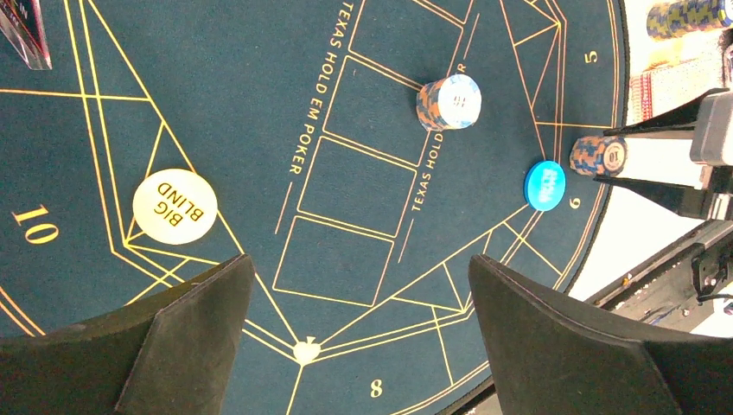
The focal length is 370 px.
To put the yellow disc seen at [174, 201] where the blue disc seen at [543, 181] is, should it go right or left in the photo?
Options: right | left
right
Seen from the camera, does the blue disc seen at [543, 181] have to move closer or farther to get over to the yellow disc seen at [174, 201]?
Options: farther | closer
closer
